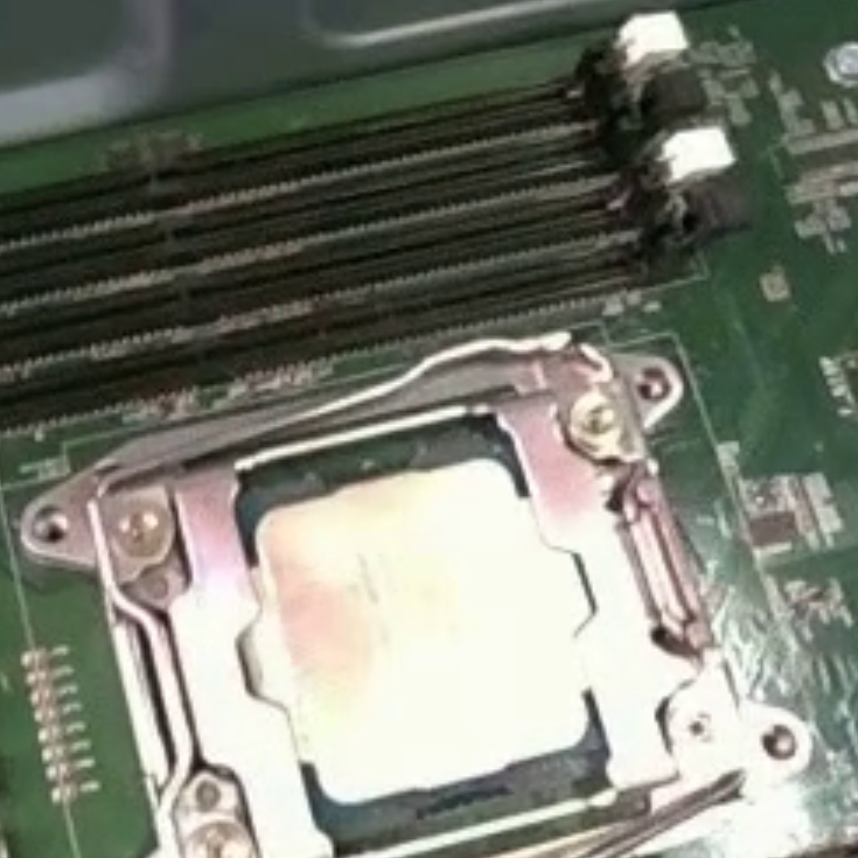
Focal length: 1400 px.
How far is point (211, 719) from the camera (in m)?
0.19
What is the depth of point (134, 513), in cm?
19.9
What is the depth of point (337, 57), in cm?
22.4
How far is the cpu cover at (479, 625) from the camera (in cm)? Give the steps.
Actual size ≈ 8.4 cm
Edge pixels: (135, 728), (693, 562)
Size in pixels = √((693 − 135)² + (728 − 562)²) = 582 px
Distance = focal length × actual size / size in pixels = 1400 × 8.4 / 582 = 20.2 cm
